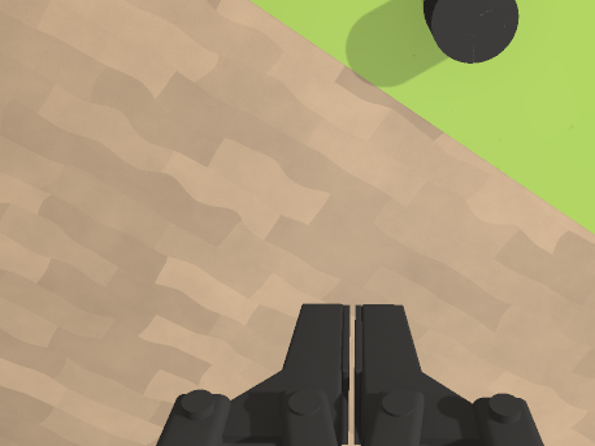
Prompt: L/R offset to the cap from the tips? Tell me briefly.
Response: Roughly 5.8 centimeters to the right for the cap.

Prompt: How far to go forward till I'm level with the cap? Tell me briefly.
Response: That'd be 27.1 centimeters.

Prompt: In a straight line, how far is the point at (x=499, y=133) from the fingertips? Tell me briefly.
Response: Roughly 33.0 centimeters.

